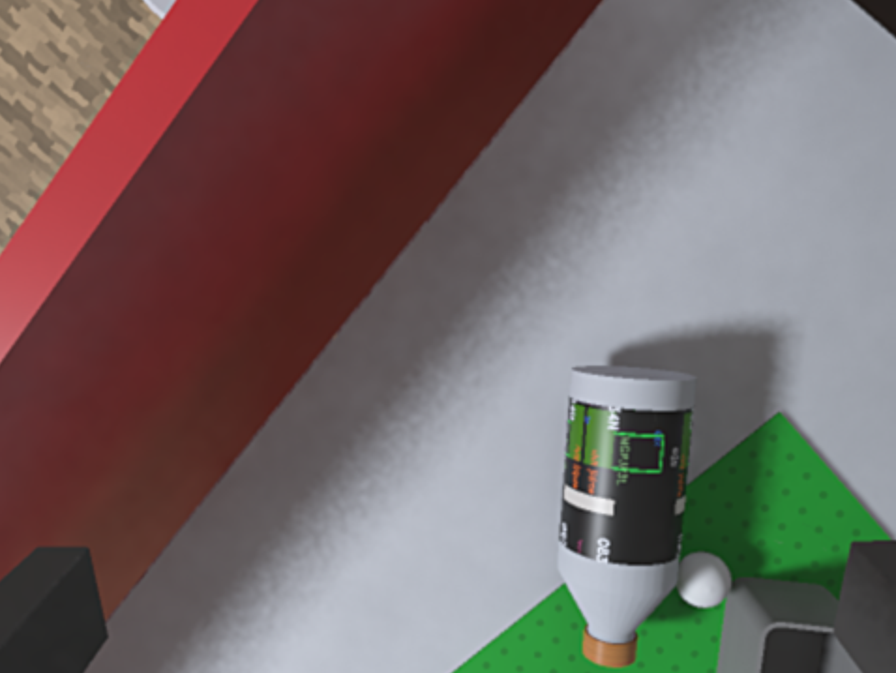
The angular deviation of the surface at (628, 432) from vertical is 82°.
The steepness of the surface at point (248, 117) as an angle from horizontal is 90°.
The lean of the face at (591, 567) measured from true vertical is 58°.
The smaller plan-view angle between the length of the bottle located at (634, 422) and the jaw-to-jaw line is 86°.
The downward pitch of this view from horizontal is 83°.
